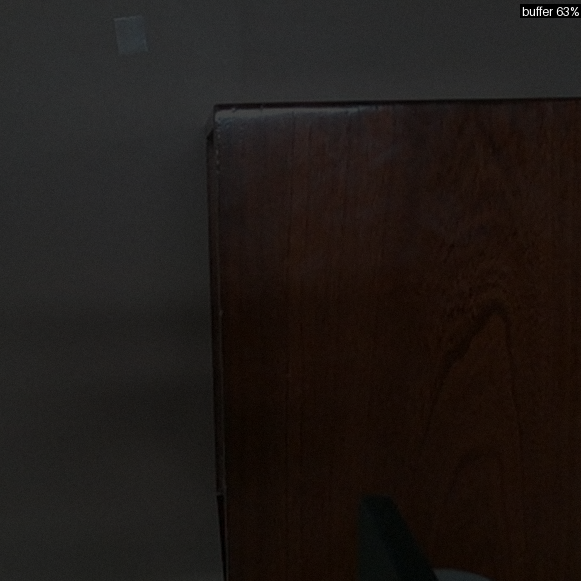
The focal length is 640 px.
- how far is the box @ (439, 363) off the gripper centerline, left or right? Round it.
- 14 cm right.
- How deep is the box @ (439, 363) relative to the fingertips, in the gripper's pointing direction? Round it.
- Around 20 cm.
